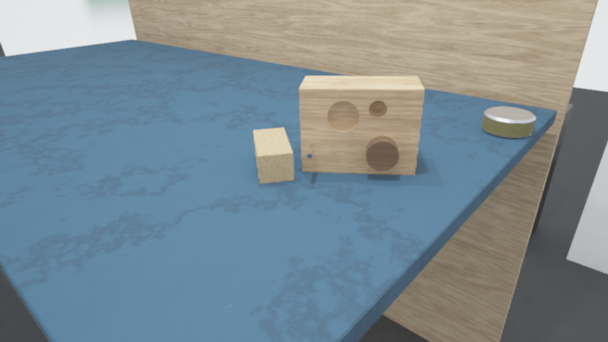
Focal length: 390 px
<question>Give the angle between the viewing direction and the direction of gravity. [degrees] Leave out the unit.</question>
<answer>63</answer>
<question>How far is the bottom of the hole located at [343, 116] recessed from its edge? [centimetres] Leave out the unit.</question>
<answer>1.0</answer>
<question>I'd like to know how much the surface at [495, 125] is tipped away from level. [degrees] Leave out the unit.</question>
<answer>90</answer>
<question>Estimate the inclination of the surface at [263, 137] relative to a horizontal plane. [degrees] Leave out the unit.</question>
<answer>0</answer>
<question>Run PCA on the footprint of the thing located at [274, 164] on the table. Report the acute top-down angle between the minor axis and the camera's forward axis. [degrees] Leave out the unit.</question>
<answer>80</answer>
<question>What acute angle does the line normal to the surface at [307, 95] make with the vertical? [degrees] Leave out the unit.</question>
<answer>90</answer>
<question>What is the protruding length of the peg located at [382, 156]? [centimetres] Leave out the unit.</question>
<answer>2.0</answer>
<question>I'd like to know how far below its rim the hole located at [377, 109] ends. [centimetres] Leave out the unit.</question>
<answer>2.1</answer>
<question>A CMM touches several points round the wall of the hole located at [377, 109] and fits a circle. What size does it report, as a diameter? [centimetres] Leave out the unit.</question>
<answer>2.4</answer>
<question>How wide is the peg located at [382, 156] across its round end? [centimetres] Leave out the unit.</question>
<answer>4.5</answer>
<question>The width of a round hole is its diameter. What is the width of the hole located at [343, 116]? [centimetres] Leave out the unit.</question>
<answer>4.5</answer>
